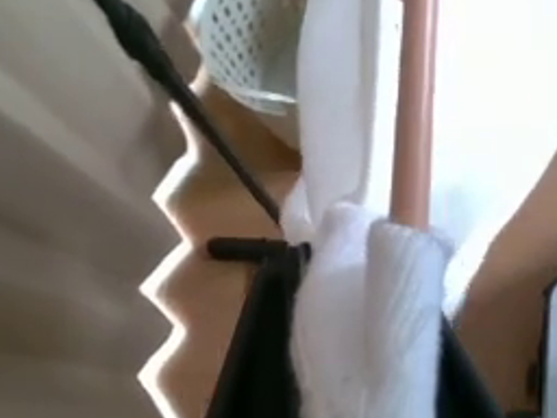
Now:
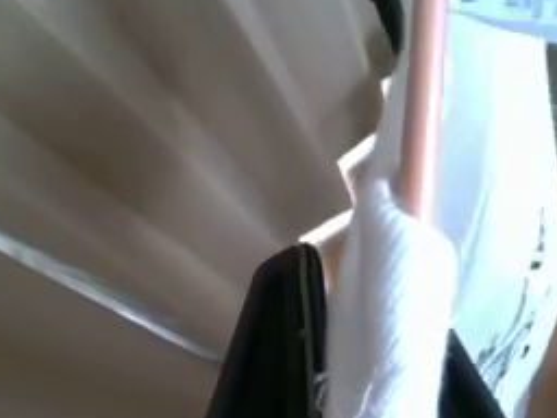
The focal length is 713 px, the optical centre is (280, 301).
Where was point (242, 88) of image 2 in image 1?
[23, 169]
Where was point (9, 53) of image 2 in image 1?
out of view
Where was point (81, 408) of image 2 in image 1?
out of view
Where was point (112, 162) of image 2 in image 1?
out of view
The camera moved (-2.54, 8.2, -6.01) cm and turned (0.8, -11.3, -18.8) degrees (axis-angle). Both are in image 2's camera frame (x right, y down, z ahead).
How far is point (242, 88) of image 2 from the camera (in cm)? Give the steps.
Match in image 1: (23, 169)
Lens distortion: small
Corrected for the turn = (23, 169) rotated by (-0.8, 11.3, 18.8) degrees = (222, 135)
Shift in y = 135 - 88 = 47 px
Pixels from centre = 135 - 301 = -166 px
Depth = (focal length * move down - pixels from centre * move ahead) / shift = (713 * 8.2 - (-166) * (-6.01)) / 47 = (5846.6 - 997.66) / 47 = 4848.94 / 47 = 103.2 cm
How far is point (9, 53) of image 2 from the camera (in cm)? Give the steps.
Match in image 1: out of view, so can't triangulate
Depth by eye ~ 69.7 cm
